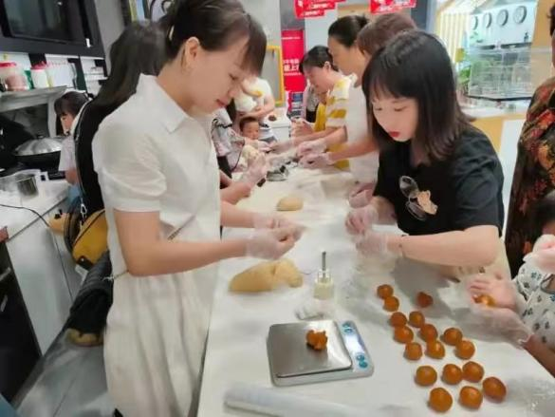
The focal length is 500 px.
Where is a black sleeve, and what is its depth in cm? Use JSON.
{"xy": [477, 184], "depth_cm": 121.2}
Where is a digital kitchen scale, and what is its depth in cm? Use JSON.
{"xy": [313, 361], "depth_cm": 112.7}
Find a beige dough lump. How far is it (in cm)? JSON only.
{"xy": [267, 276], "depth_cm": 138.2}
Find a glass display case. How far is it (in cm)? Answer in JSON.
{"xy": [507, 72], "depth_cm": 408.0}
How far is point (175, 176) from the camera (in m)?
1.16
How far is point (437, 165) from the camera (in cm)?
128.7
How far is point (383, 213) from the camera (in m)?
1.58
